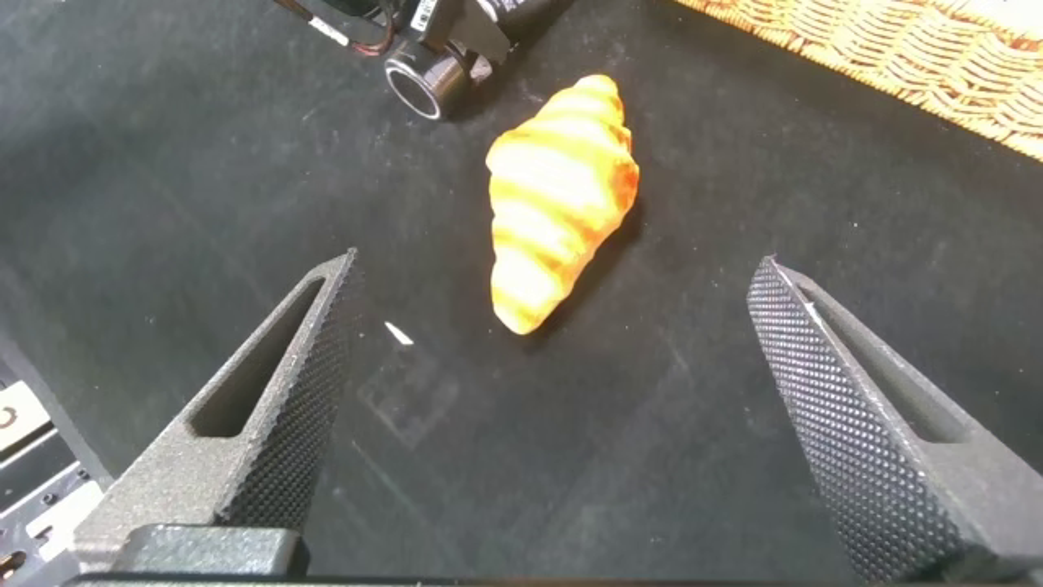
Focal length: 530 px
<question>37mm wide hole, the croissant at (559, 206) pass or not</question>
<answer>No.</answer>
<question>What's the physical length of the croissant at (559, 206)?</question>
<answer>11.7cm.</answer>
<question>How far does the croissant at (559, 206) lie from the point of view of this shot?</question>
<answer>26.9cm.</answer>
